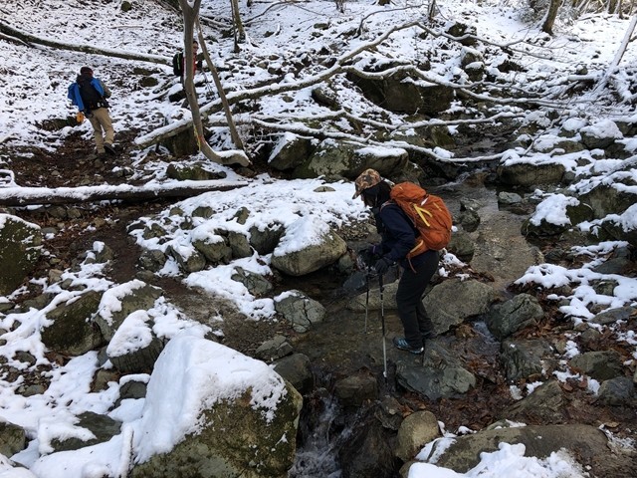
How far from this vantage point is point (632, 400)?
12.6 ft

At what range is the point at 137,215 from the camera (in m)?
8.55

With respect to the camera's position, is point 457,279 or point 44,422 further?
point 457,279

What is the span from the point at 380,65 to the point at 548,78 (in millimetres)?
7817

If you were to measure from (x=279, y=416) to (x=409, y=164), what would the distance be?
8.58 meters

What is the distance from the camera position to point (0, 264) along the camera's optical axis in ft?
20.7

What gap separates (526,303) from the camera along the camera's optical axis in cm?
539

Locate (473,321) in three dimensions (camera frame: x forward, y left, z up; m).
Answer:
(5.75, -2.26, -1.20)

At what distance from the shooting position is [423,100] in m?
14.8

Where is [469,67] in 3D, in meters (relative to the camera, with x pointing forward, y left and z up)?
(16.95, -6.49, 7.39)

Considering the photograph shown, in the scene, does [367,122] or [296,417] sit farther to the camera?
[367,122]

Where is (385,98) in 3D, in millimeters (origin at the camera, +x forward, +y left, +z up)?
(14258, -2431, 5095)

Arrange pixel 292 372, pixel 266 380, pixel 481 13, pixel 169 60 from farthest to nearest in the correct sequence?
pixel 481 13, pixel 169 60, pixel 292 372, pixel 266 380

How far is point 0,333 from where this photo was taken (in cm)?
549

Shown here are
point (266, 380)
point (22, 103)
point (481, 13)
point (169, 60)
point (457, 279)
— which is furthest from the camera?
point (481, 13)

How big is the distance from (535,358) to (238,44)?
1695 cm

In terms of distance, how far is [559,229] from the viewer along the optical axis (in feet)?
25.4

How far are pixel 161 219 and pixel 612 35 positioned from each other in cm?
2583

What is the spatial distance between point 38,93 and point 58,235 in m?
7.72

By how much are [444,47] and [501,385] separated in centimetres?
1803

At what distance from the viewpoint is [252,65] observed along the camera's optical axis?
15297 millimetres

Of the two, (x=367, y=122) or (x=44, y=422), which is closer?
(x=44, y=422)

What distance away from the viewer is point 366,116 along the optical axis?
13133 millimetres
